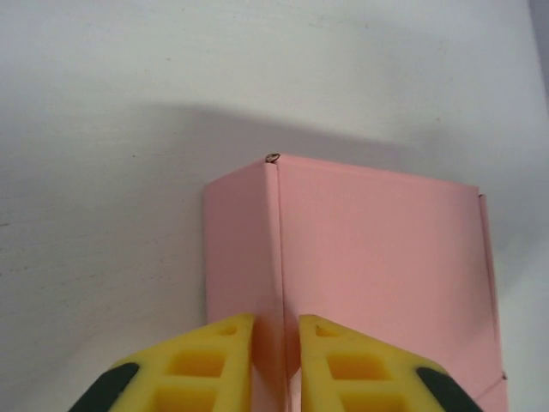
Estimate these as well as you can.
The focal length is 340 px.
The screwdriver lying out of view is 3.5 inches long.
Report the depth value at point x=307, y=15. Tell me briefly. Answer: Maybe 0.17 m.
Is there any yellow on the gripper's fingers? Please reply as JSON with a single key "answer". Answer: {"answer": "yes"}
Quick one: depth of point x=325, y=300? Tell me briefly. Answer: 0.10 m.
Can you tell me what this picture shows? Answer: A pink cardboard box rests on a white surface, with the two yellow fingers of a gripper in the foreground.
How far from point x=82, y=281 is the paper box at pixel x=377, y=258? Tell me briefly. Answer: ~0.09 m
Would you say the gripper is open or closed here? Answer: The gripper looks nearly closed, with only a narrow gap between its fingertips.
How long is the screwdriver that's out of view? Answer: 3.5 inches long
